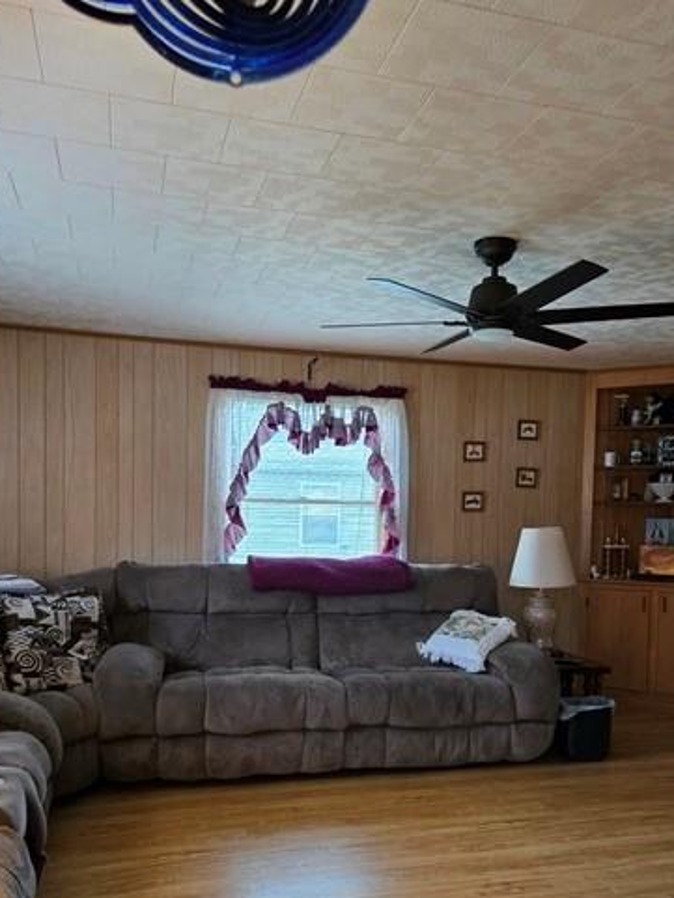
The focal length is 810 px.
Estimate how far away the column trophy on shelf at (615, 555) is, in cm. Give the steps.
Edges: (616, 530), (616, 579)
True size ≈ 36.0 cm
Size in the image = 579 − 530 = 49 px
Depth = focal length × true size ÷ size in the image = 810 × 36.0 ÷ 49 = 595.1 cm
